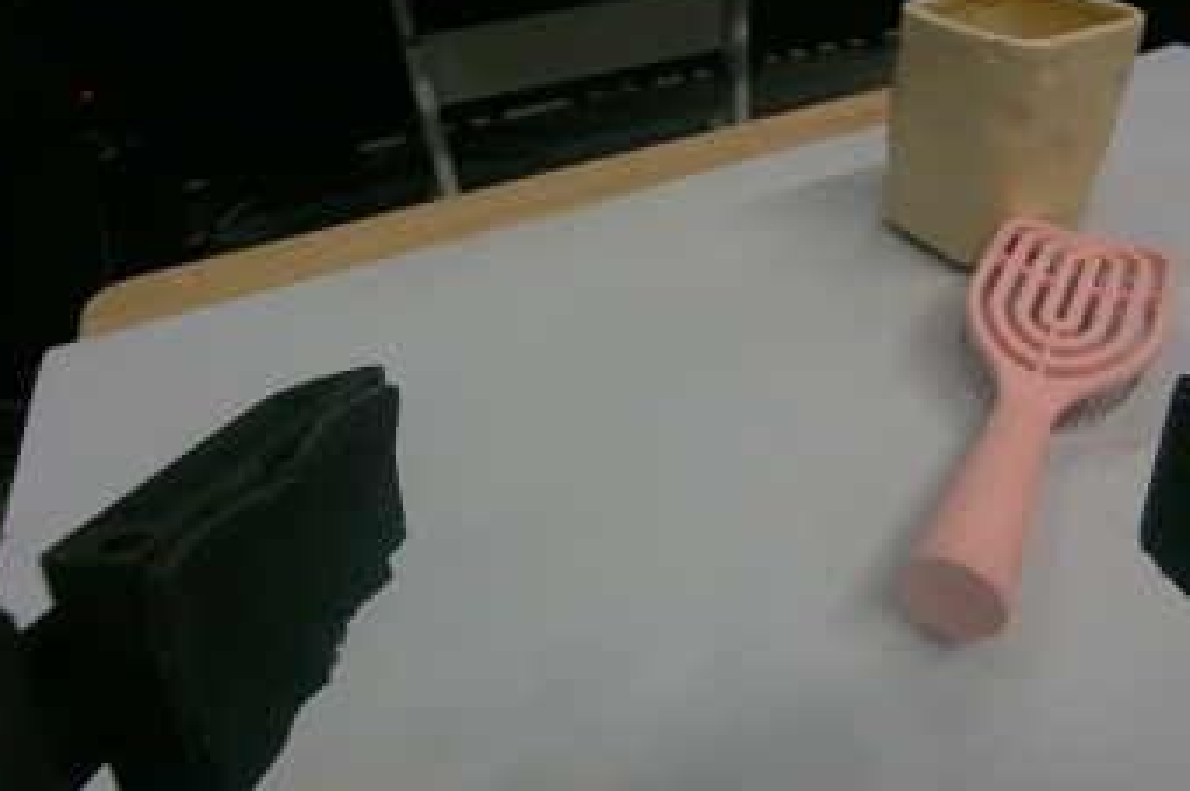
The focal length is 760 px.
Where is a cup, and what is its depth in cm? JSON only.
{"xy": [1016, 54], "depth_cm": 30.3}
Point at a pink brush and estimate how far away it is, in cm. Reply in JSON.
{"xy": [1072, 292], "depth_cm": 30.7}
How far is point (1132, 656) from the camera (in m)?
0.217
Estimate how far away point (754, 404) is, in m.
0.306
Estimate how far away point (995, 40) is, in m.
0.305
